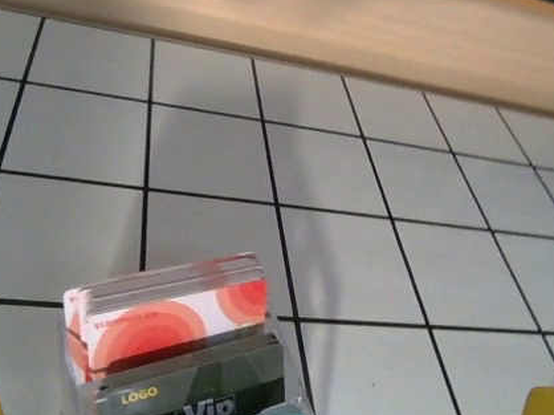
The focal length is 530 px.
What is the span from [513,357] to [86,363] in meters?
0.30

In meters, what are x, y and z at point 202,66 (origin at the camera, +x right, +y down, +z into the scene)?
(-0.071, -0.132, 0.495)

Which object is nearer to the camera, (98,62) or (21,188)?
(21,188)

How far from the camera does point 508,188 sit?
520mm

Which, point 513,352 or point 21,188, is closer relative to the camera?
point 21,188

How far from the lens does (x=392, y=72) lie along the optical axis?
0.61 metres

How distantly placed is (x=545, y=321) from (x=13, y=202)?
0.40 m

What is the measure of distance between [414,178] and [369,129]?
6.8cm

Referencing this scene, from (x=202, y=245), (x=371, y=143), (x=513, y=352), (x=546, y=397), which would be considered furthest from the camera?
(x=371, y=143)

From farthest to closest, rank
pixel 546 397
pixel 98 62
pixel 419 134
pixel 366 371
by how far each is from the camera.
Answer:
pixel 419 134 > pixel 98 62 > pixel 366 371 > pixel 546 397

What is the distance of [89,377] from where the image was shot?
22.3 centimetres

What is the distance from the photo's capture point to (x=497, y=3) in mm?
572

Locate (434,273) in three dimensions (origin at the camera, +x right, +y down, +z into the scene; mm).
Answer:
(121, 51, 408)

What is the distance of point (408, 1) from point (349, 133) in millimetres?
170

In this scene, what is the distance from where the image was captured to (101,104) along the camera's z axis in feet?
1.37

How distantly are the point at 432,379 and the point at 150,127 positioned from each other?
0.28m

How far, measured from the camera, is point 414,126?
54.1 cm

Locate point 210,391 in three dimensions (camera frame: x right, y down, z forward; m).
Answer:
(-0.030, 0.084, 0.234)

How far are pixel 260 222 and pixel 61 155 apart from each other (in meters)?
0.15

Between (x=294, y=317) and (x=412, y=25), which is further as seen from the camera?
(x=412, y=25)

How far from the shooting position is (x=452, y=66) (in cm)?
62.0

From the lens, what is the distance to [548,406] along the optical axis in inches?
3.45

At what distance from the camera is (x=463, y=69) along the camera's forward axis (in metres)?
0.63
